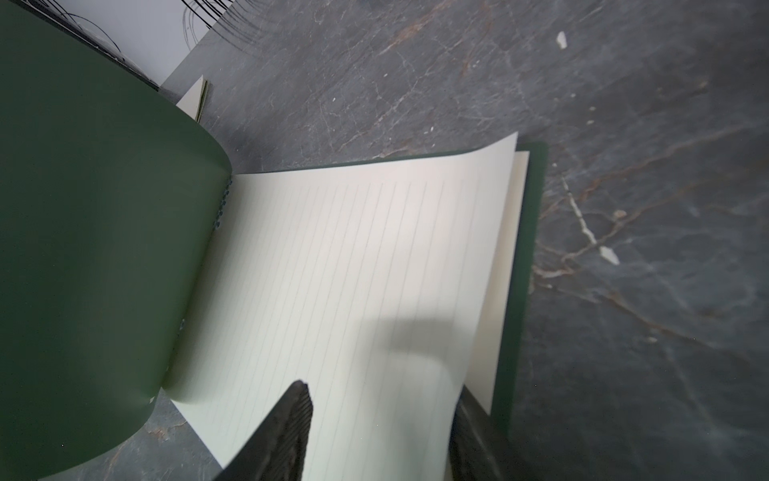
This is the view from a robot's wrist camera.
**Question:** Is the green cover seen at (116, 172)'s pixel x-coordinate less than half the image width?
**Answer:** Yes.

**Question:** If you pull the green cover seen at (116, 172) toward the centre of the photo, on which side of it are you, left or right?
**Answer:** Right.

